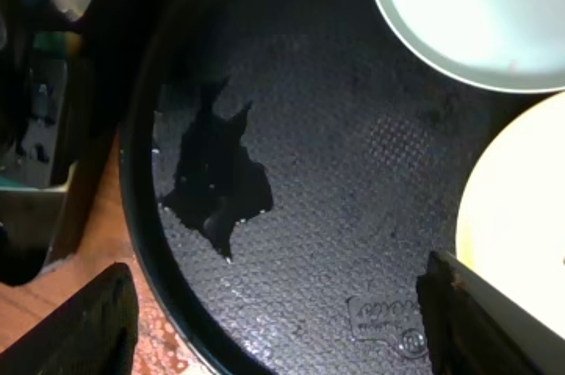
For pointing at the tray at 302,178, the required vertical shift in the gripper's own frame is down.
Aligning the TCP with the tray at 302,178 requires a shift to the right.
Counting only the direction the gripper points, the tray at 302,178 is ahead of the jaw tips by 21.2 centimetres.
